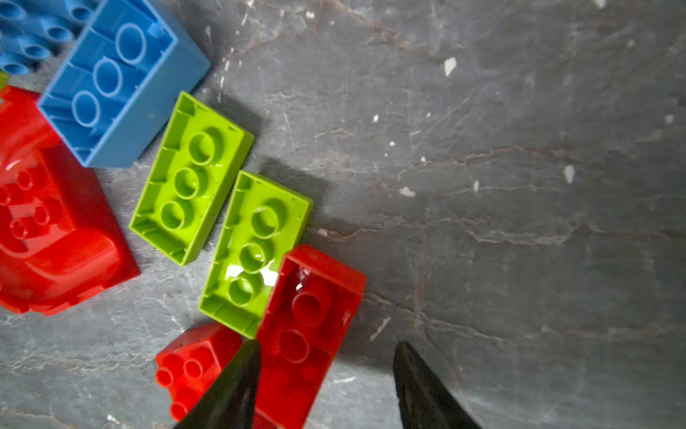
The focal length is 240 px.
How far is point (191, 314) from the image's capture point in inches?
5.02

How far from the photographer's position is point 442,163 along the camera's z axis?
98mm

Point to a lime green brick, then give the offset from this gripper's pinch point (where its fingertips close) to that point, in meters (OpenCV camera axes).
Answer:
(255, 248), offset (-0.031, -0.036, 0.012)

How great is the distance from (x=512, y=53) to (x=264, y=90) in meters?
0.098

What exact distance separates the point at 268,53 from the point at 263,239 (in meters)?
0.076

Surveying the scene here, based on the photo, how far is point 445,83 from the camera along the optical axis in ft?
0.308

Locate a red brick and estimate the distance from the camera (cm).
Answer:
(308, 326), 9.0 cm

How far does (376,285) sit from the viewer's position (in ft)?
0.356

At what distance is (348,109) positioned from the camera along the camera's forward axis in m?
0.101

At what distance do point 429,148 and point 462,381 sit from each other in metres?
0.098

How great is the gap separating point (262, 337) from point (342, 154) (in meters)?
0.076

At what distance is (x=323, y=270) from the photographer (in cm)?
9.1

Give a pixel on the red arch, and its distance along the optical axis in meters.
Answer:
[48,230], 0.112 meters

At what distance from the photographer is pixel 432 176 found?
9.9 centimetres

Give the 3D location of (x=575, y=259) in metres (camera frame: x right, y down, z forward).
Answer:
(0.097, 0.016, 0.094)

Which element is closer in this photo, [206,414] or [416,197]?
[206,414]

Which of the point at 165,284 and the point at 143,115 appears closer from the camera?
the point at 143,115

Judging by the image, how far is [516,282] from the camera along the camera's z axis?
98 mm

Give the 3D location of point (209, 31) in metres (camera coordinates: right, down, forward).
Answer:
(-0.053, -0.076, 0.107)

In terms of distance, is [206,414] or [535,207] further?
[535,207]
